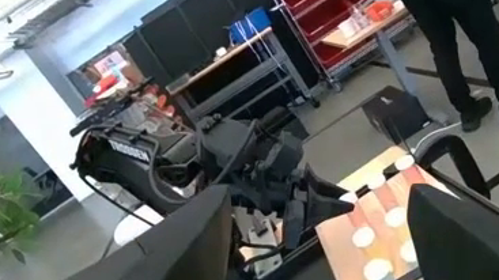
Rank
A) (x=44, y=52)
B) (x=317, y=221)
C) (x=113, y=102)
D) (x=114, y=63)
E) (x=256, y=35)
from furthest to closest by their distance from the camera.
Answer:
(x=44, y=52)
(x=256, y=35)
(x=114, y=63)
(x=113, y=102)
(x=317, y=221)

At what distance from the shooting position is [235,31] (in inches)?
170.88

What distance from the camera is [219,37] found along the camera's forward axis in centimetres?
449.5

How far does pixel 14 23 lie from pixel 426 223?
5.222 metres

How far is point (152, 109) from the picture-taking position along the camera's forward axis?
10.288 feet

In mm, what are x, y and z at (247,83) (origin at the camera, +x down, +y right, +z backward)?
(-582, -5, -4505)

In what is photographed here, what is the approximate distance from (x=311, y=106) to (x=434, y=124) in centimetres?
198.7

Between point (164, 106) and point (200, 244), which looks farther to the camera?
point (164, 106)

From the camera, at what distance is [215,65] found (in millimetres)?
4434

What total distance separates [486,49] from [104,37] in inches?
154.85

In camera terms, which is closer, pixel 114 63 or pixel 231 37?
pixel 114 63

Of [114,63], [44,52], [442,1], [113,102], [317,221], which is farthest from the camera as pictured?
[44,52]

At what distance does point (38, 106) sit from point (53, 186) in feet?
3.029

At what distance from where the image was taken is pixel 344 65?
15.076 feet

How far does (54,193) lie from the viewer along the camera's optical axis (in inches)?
202.20

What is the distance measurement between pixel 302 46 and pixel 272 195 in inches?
158.47

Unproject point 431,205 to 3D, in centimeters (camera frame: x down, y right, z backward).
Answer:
(1.4, 3.8, -9.0)

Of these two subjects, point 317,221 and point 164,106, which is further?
point 164,106

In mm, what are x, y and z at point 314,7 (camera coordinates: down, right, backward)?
(-1323, 656, -4297)

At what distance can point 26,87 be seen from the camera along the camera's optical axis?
16.047 ft

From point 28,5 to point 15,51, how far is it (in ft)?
2.001

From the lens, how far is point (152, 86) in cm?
395.0

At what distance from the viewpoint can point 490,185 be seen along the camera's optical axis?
196.8 centimetres
